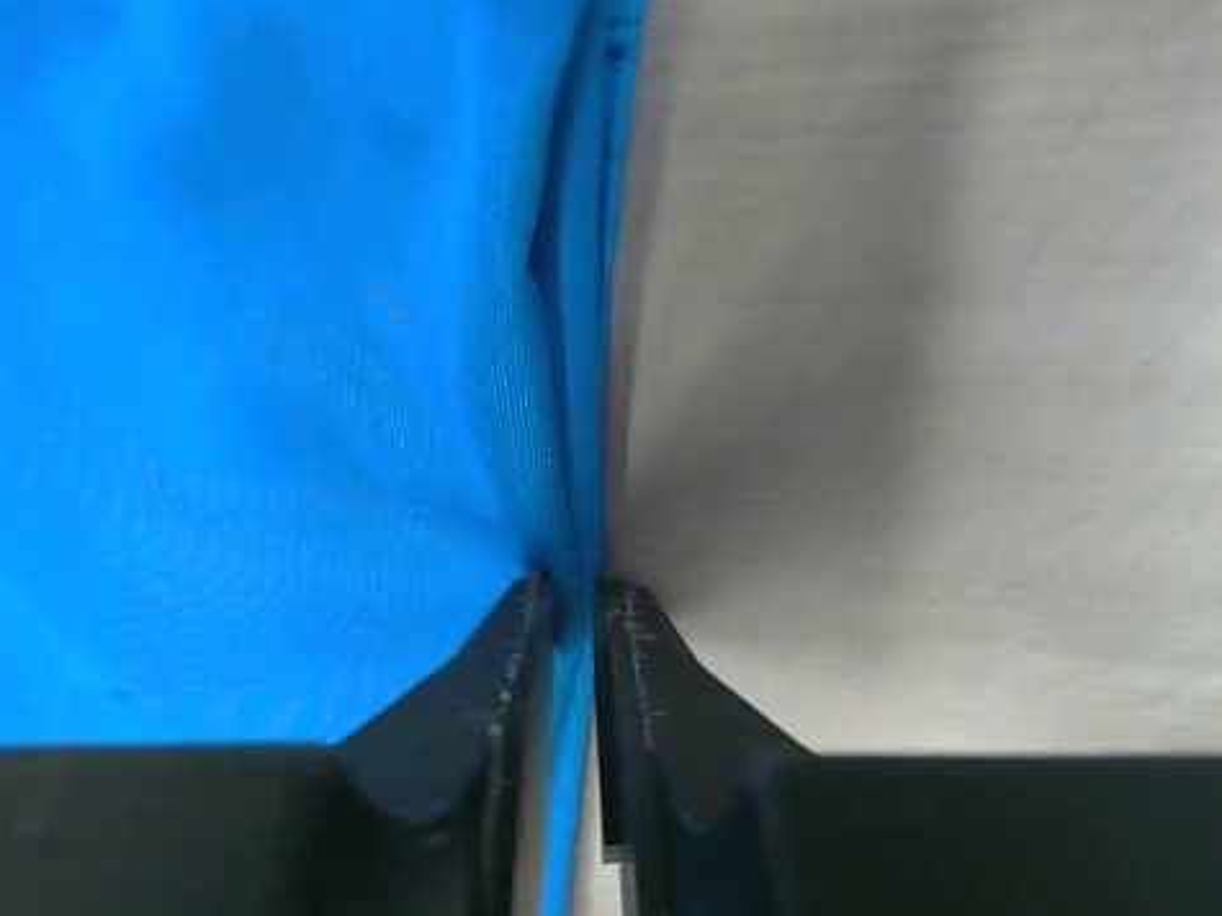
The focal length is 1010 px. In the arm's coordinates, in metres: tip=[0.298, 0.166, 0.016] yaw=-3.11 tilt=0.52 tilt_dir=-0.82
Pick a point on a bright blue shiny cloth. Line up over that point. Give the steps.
Bright blue shiny cloth: at (196, 191)
Spot straight below the gripper: (585, 600)
Error right in the picture ≈ -0.054 m
Error up in the picture ≈ 0.058 m
Picture right, in the arm's axes = (cos(yaw), sin(yaw)) = (cos(-3.11), sin(-3.11)) = (-1.000, -0.032)
Picture up, in the arm's axes = (-sin(yaw), cos(yaw)) = (0.032, -1.000)
Move = error right × picture right + error up × picture up = -0.054 × (-1.000, -0.032) + 0.058 × (0.032, -1.000) = (0.056, -0.056) m
Target = tip + move = (0.298, 0.166) + (0.056, -0.056) = (0.354, 0.110) m
Length of the move = √(0.056² + (-0.056)²) = 0.079 m
Lined up to begin with (within 0.02 m)? 0.079 ≥ 0.02, so no
